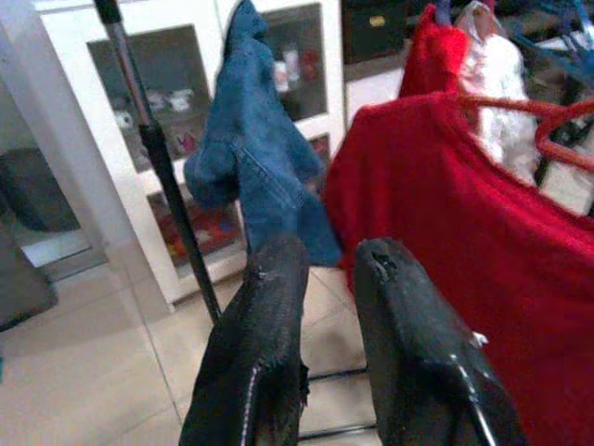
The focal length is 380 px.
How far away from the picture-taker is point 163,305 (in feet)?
3.997

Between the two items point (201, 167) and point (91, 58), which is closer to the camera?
point (201, 167)

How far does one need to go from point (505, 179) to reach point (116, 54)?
43.6 cm

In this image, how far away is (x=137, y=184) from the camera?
0.970m

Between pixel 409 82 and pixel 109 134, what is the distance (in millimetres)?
720

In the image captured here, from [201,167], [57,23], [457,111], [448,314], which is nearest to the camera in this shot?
[448,314]

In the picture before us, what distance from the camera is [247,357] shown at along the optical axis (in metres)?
0.059

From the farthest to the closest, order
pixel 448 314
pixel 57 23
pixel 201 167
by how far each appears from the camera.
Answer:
pixel 57 23, pixel 201 167, pixel 448 314

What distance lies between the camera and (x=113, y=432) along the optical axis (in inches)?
35.21

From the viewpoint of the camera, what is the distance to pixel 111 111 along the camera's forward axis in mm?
877

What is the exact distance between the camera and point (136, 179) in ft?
3.166

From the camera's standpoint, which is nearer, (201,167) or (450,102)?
(450,102)

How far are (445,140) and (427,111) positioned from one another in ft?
0.119

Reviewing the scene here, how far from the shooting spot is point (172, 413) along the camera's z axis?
3.034ft

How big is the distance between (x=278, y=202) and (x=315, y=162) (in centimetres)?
11.3

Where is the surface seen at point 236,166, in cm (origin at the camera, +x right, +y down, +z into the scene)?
(-7.9, -6.8, 46.4)

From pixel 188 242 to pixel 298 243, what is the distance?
513 mm

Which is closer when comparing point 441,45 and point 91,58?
point 441,45

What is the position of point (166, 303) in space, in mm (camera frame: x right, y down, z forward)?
(-412, 250, 1163)

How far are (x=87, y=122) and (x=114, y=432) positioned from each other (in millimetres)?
730

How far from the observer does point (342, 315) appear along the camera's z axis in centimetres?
112.9

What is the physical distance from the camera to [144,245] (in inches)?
40.96

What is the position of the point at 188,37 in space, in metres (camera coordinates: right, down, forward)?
(-0.268, -0.441, 0.903)
